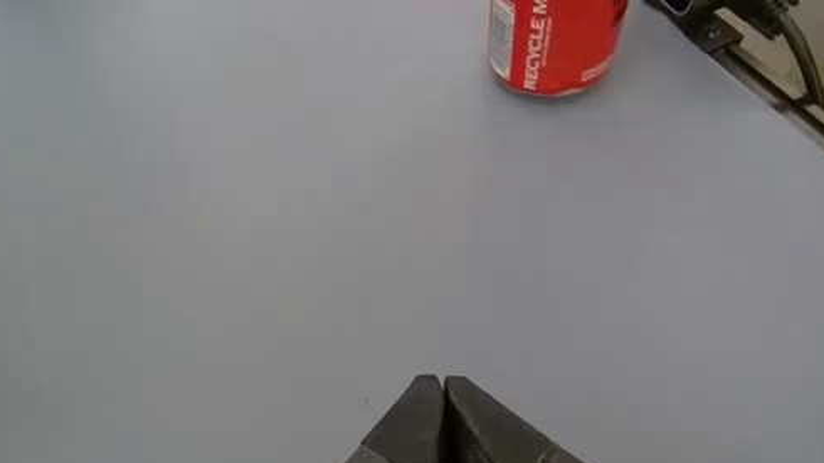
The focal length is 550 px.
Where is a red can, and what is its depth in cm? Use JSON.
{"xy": [555, 36], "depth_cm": 25.1}
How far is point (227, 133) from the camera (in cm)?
29.9
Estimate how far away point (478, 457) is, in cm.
7.7
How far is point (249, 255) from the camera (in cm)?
25.7
